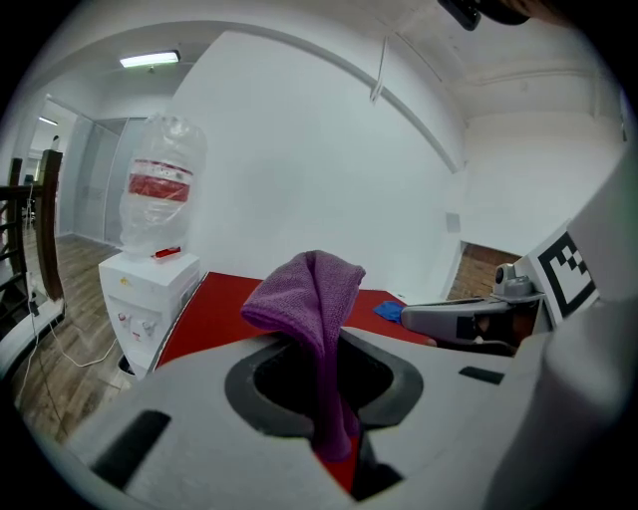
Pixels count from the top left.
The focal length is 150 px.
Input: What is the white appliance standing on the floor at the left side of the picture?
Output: A water dispenser
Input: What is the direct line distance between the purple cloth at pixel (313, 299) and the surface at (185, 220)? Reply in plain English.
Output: Looks like 57.4 cm.
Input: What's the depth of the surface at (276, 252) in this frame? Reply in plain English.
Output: 74.6 cm or so.
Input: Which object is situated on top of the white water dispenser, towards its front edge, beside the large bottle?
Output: A small red object
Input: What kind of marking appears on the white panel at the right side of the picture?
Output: A black-and-white square fiducial marker
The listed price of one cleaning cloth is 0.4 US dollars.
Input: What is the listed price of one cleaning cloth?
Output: 0.4 US dollars
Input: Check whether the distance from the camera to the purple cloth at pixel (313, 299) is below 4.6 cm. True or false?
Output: False
